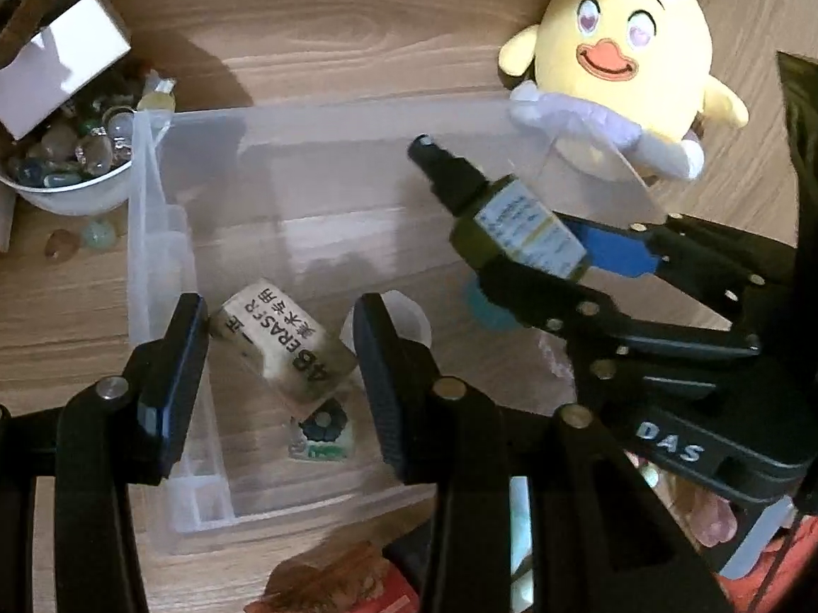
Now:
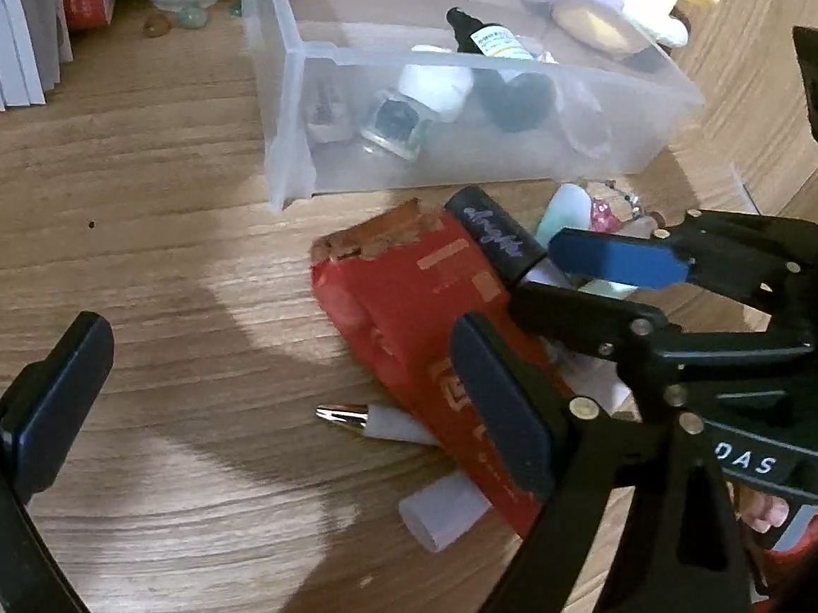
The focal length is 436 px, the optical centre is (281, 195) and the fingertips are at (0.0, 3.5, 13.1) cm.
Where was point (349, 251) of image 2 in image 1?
out of view
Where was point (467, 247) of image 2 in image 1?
[405, 606]
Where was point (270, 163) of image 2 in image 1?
[175, 507]
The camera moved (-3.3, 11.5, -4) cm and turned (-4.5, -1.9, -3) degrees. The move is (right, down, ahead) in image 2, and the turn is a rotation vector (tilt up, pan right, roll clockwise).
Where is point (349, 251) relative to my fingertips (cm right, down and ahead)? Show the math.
Same point in image 1: out of view, so can't triangulate
Depth ≈ 14.3 cm
Right of the camera = (x − centre x) × depth / focal length = (349 − 281) × 14.3 / 436 = 2.2 cm
Down from the camera = (y − centre y) × depth / focal length = (251 − 195) × 14.3 / 436 = 1.8 cm
From the fingertips = (right, down, depth) − fingertips = (2.2, 1.8, 14.3) − (0.0, 3.5, 13.1) = (2.2, -1.7, 1.2) cm
Between the fingers? no
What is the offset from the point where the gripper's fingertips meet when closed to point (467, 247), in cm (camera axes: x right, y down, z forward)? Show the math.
Same point in image 1: (405, 606)
Lens distortion: too large to triangulate
Depth ≈ 14.3 cm
Right of the camera ≈ 6.6 cm
Down from the camera ≈ 1.8 cm
From the fingertips = (right, down, depth) − fingertips = (6.6, 1.8, 14.3) − (0.0, 3.5, 13.1) = (6.6, -1.7, 1.2) cm
Between the fingers? no
